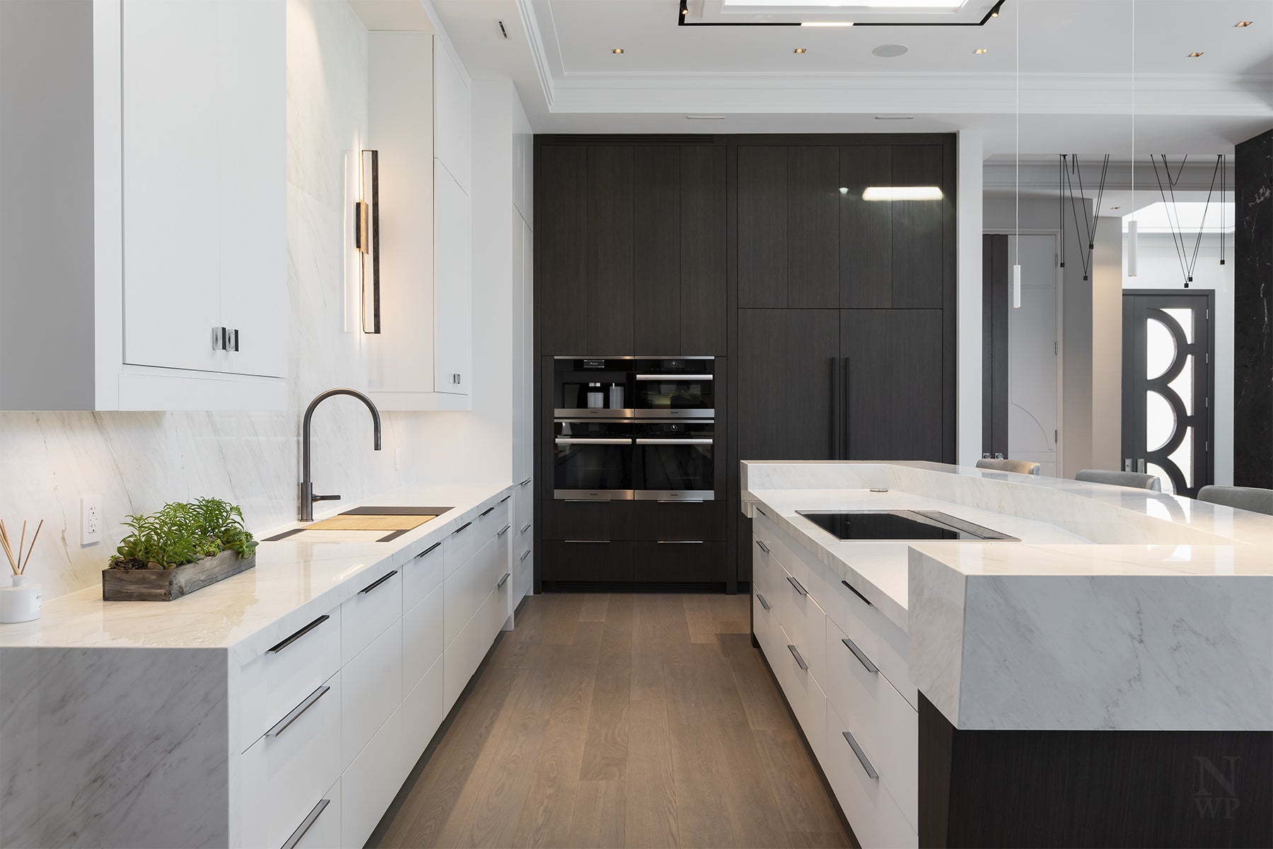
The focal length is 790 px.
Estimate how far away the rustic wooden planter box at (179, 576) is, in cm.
156.3
